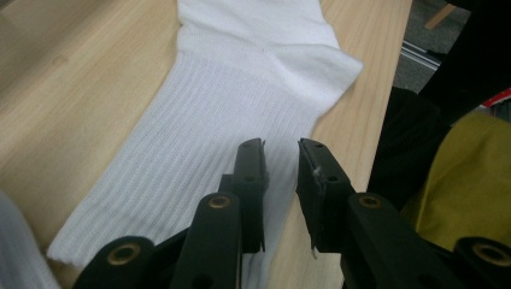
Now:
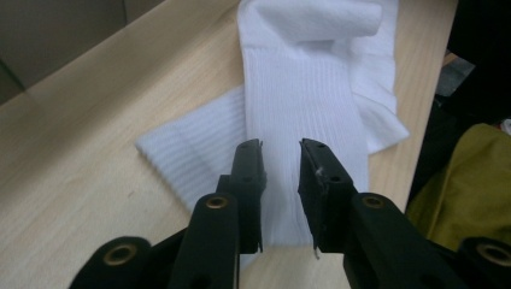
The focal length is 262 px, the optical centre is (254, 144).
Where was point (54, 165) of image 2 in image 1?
out of view
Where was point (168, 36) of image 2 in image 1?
out of view
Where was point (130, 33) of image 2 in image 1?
out of view
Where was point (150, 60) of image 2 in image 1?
out of view
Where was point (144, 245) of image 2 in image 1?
on the gripper
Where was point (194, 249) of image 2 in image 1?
on the gripper
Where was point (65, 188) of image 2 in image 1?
out of view
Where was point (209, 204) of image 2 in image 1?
on the gripper
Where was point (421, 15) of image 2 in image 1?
out of view
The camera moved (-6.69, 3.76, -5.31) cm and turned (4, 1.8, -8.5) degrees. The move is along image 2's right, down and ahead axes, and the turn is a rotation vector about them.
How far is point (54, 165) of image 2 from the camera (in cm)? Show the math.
Same point in image 1: out of view, so can't triangulate
Depth ≈ 10.8 cm
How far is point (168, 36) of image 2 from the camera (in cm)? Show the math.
Same point in image 1: out of view, so can't triangulate
Depth ≈ 14.9 cm
